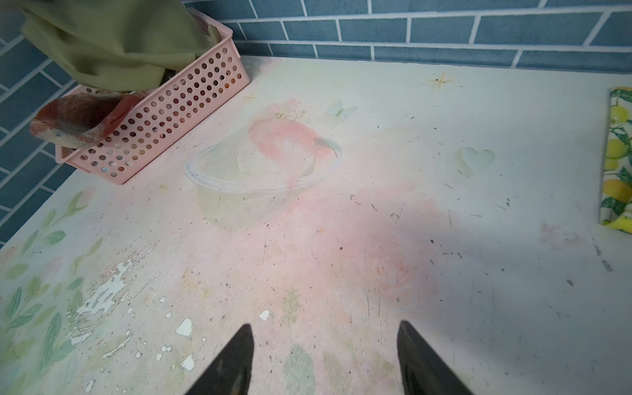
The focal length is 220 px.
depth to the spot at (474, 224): 0.23 meters
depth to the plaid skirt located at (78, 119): 0.32 meters
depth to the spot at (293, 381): 0.21 meters
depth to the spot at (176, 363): 0.24 meters
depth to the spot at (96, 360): 0.27 meters
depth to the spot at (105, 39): 0.33 meters
